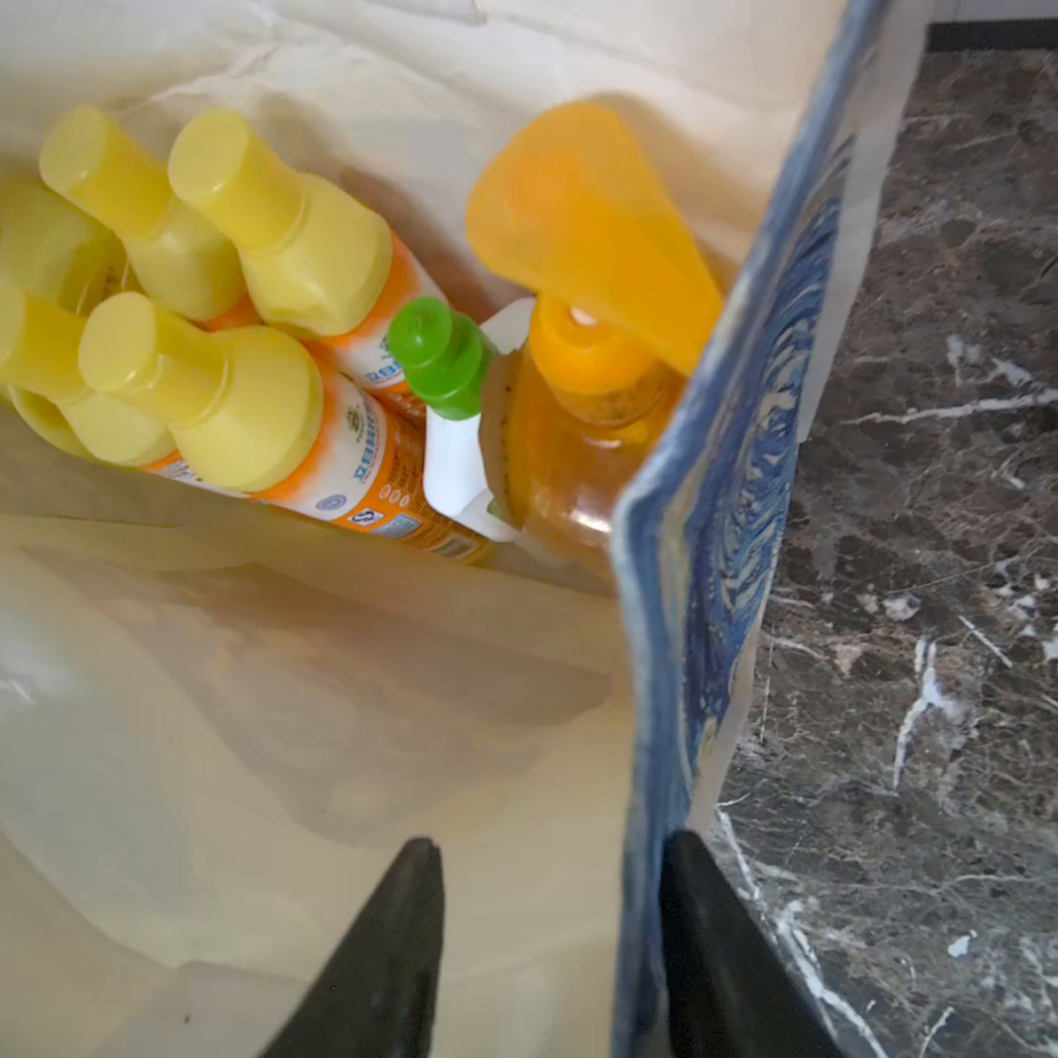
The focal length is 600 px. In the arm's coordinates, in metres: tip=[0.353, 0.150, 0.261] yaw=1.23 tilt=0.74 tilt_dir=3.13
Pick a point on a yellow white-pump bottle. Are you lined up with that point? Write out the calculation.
Yellow white-pump bottle: at (6, 245)
Going straight down, the gripper lands at: (678, 735)
Offset right in the image ≈ -0.208 m
Offset up in the image ≈ 0.164 m
Image right, in the arm's axes = (cos(yaw), sin(yaw)) = (cos(1.23), sin(1.23)) = (0.334, 0.942)
Image up, in the arm's axes = (-sin(yaw), cos(yaw)) = (-0.942, 0.334)
Move = offset right · image right + offset up · image up = -0.208 · (0.334, 0.942) + 0.164 · (-0.942, 0.334) = (-0.224, -0.141) m
Target = tip + move = (0.353, 0.150) + (-0.224, -0.141) = (0.129, 0.009) m
Length of the move = √((-0.224)² + (-0.141)²) = 0.265 m
Lined up (within 0.02 m)? 0.265 ≥ 0.02, so no
